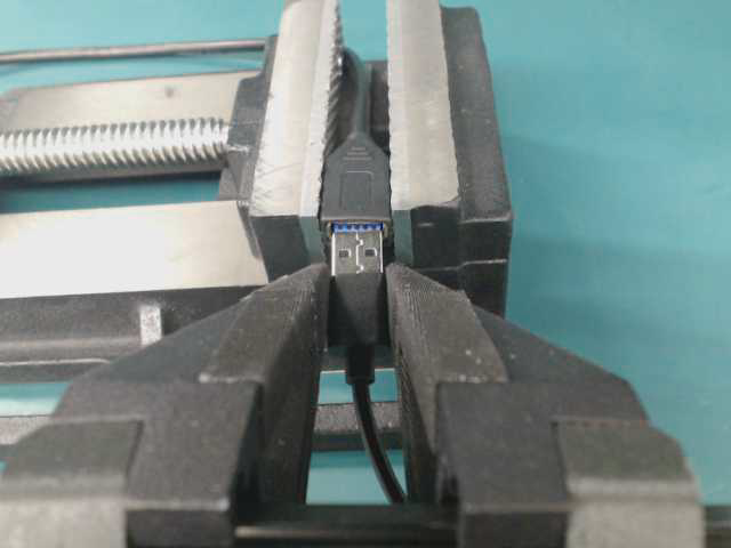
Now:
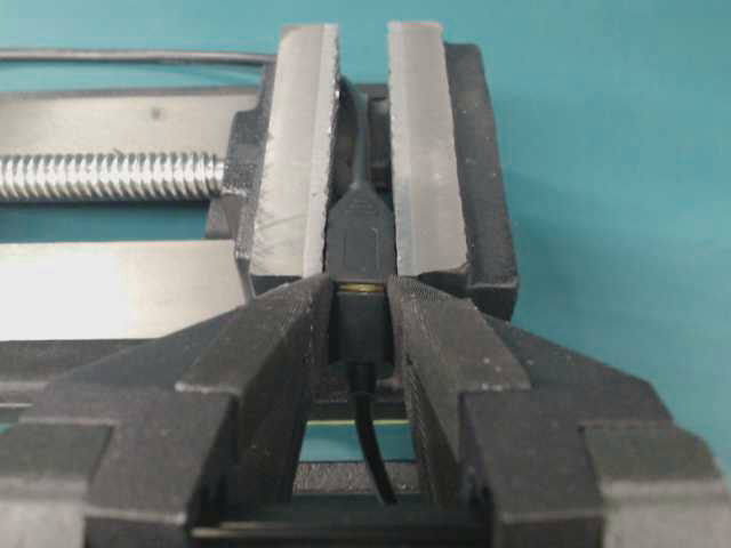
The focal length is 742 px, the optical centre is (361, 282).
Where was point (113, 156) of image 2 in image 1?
[125, 125]
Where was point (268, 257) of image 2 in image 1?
[268, 200]
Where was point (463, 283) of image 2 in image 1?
[455, 217]
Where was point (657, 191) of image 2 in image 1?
[662, 145]
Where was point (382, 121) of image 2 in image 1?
[383, 87]
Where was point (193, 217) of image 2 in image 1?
[207, 185]
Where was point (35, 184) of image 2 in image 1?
[54, 155]
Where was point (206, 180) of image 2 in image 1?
[213, 144]
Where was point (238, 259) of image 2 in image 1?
[241, 209]
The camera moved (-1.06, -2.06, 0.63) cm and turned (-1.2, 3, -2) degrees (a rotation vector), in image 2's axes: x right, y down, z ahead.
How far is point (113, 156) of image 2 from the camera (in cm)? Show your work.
In image 1: (125, 125)
Lens distortion: small
Without the rotation = (125, 125) rotated by (1.2, -3, 2) degrees = (86, 97)
Parallax in y = 97 − 156 = -59 px
Pixels from centre = 97 − 282 = -185 px
Depth = (focal length × move down − pixels from centre × move ahead) / parallax = (742 × (-2.06) − (-185) × 0.63) / (-59) = (-1528.52 − (-116.55)) / (-59) = -1411.97 / (-59) = 23.9 cm
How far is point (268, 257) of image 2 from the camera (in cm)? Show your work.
In image 1: (268, 200)
Lens distortion: small
Without the rotation = (268, 200) rotated by (1.2, -3, 2) degrees = (231, 180)
Parallax in y = 180 − 257 = -77 px
Pixels from centre = 180 − 282 = -102 px
Depth = (focal length × move down − pixels from centre × move ahead) / parallax = (742 × (-2.06) − (-102) × 0.63) / (-77) = (-1528.52 − (-64.26)) / (-77) = -1464.26 / (-77) = 19.0 cm
